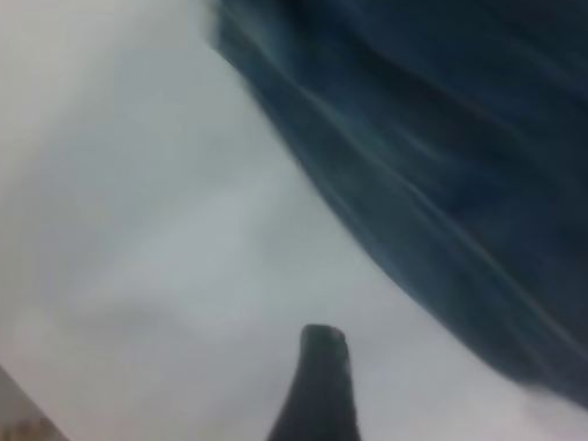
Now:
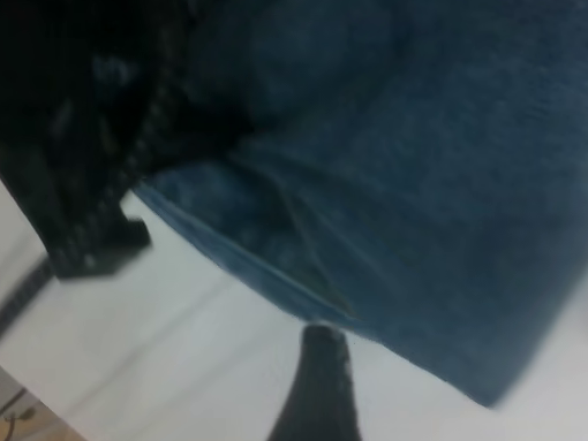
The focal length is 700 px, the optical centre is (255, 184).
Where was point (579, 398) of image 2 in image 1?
out of view
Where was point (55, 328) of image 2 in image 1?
[136, 412]
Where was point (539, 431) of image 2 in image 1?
out of view
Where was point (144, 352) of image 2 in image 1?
out of view
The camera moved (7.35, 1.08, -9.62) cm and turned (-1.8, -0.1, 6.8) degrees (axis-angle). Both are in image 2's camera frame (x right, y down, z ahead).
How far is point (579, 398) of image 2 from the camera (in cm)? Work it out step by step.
Match in image 1: out of view, so can't triangulate
Depth ≈ 24.1 cm
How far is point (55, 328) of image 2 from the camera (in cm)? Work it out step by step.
Match in image 1: (136, 412)
Lens distortion: small
With the camera's turn undone = (136, 412) rotated by (1.8, 0.1, -6.8) degrees = (165, 400)
Shift in x = 165 - 55 = 110 px
Pixels from centre = 165 - 255 = -90 px
Depth = (focal length × move right - pixels from centre × move ahead) / shift = (700 × 7.35 - (-90) × (-9.62)) / 110 = (5145 - 865.8) / 110 = 4279.2 / 110 = 38.9 cm
